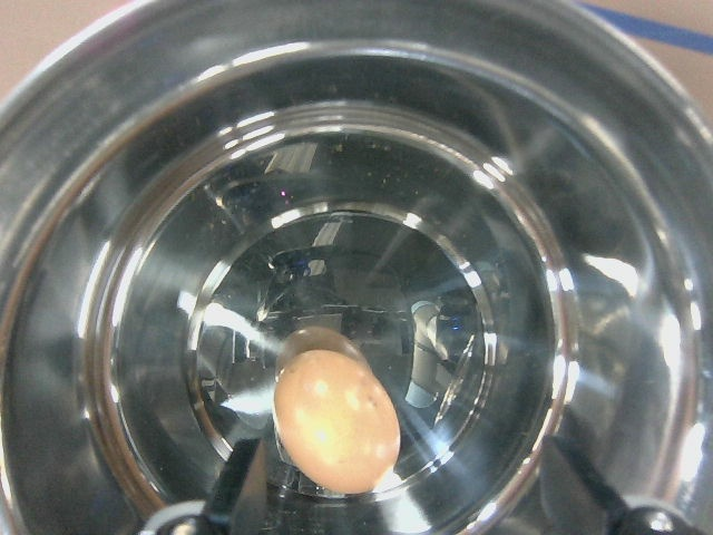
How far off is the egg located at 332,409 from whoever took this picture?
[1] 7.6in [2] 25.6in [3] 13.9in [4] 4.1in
1
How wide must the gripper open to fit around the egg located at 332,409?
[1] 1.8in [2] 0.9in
1
